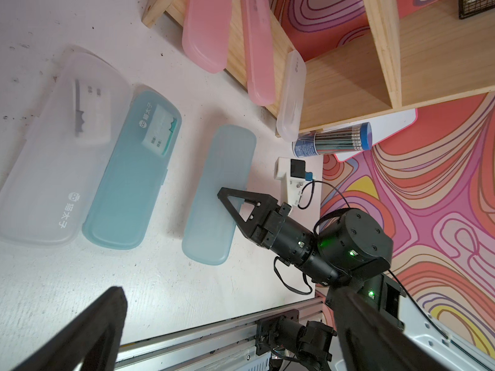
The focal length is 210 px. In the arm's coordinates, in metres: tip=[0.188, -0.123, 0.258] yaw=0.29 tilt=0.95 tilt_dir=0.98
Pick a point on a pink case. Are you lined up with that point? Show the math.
Pink case: at (208, 17)
Going straight down, the gripper lands at: (95, 238)
Error right in the image ~ 0.114 m
Error up in the image ~ 0.297 m
Image right, in the arm's axes = (cos(yaw), sin(yaw)) = (cos(0.29), sin(0.29)) = (0.958, 0.286)
Image up, in the arm's axes = (-sin(yaw), cos(yaw)) = (-0.286, 0.958)
Move = error right * image right + error up * image up = 0.114 * (0.958, 0.286) + 0.297 * (-0.286, 0.958) = (0.024, 0.317) m
Target = tip + move = (0.188, -0.123) + (0.024, 0.317) = (0.212, 0.194) m
Length of the move = sqrt(0.024**2 + 0.317**2) = 0.318 m
Lined up (within 0.02 m)? 0.318 >= 0.02, so no
